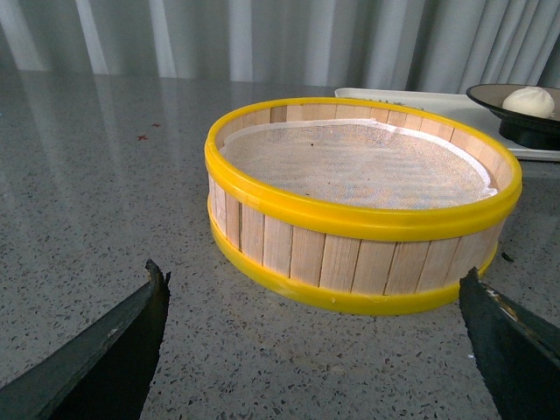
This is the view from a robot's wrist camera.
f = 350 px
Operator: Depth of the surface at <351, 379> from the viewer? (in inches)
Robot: 6.5 in from the camera.
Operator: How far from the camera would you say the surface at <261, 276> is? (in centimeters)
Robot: About 21.0 cm from the camera.
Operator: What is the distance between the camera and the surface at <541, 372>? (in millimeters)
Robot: That's 72 mm.
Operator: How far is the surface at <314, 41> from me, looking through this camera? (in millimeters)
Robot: Roughly 689 mm.
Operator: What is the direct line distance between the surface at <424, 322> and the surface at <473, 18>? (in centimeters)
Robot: They're about 65.8 cm apart.
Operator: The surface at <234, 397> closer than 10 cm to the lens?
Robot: Nope
